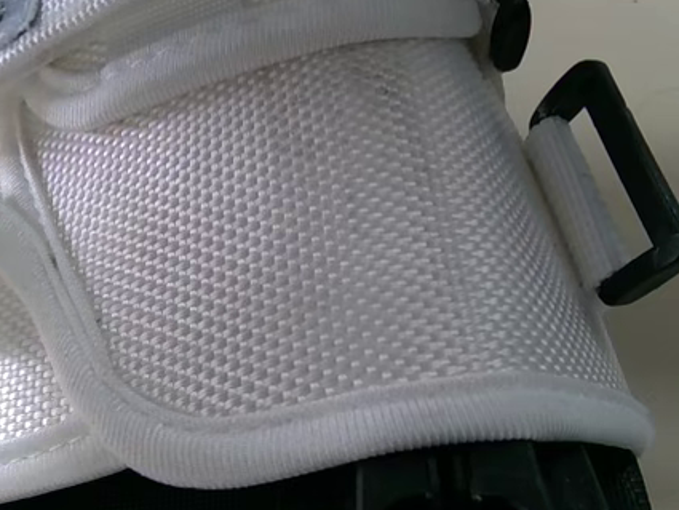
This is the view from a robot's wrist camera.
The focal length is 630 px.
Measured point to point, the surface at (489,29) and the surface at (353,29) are 30 mm apart.
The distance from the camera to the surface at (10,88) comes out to 77 mm.
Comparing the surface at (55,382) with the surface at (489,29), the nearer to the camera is the surface at (55,382).
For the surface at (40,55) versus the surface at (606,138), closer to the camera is the surface at (40,55).
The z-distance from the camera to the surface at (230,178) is 68 mm.
